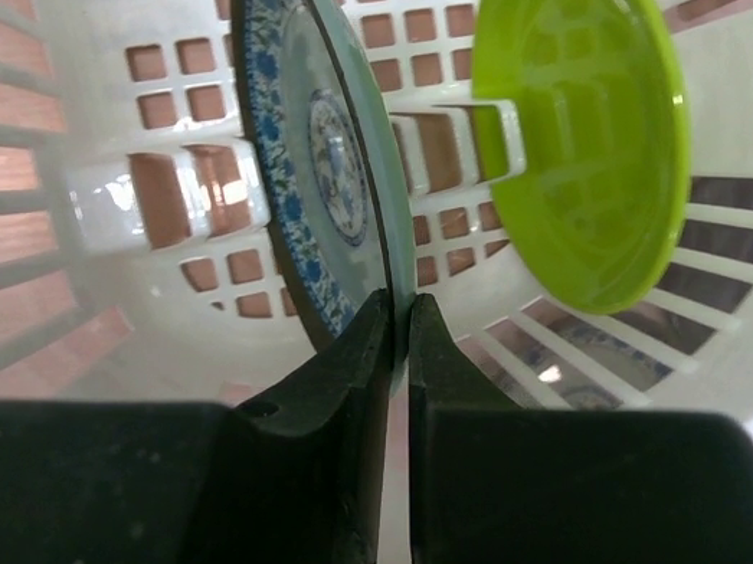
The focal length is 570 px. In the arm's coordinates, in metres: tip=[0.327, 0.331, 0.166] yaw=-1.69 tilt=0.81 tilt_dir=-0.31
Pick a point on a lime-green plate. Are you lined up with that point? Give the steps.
Lime-green plate: pixel (578, 110)
Where the gripper would land, going straight down: (359, 249)
Offset right in the image ~ 0.080 m
Offset up in the image ~ 0.062 m
Image right, in the arm's axes = (cos(yaw), sin(yaw)) = (cos(-1.69), sin(-1.69)) = (-0.119, -0.993)
Image up, in the arm's axes = (-sin(yaw), cos(yaw)) = (0.993, -0.119)
Move = offset right * image right + offset up * image up = 0.080 * (-0.119, -0.993) + 0.062 * (0.993, -0.119) = (0.052, -0.087) m
Target = tip + move = (0.327, 0.331) + (0.052, -0.087) = (0.379, 0.244) m
Distance to move = sqrt(0.052**2 + (-0.087)**2) = 0.101 m
Lined up (within 0.02 m)? 0.101 >= 0.02, so no
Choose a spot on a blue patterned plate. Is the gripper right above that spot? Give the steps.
Blue patterned plate: pixel (297, 167)
Where the gripper would land, going straight down: (359, 249)
Offset right in the image ~ -0.029 m
Offset up in the image ~ 0.039 m
Image right, in the arm's axes = (cos(yaw), sin(yaw)) = (cos(-1.69), sin(-1.69)) = (-0.119, -0.993)
Image up, in the arm's axes = (-sin(yaw), cos(yaw)) = (0.993, -0.119)
Move = offset right * image right + offset up * image up = -0.029 * (-0.119, -0.993) + 0.039 * (0.993, -0.119) = (0.042, 0.024) m
Target = tip + move = (0.327, 0.331) + (0.042, 0.024) = (0.369, 0.355) m
Distance to move = sqrt(0.042**2 + 0.024**2) = 0.048 m
Lined up (within 0.02 m)? 0.048 >= 0.02, so no
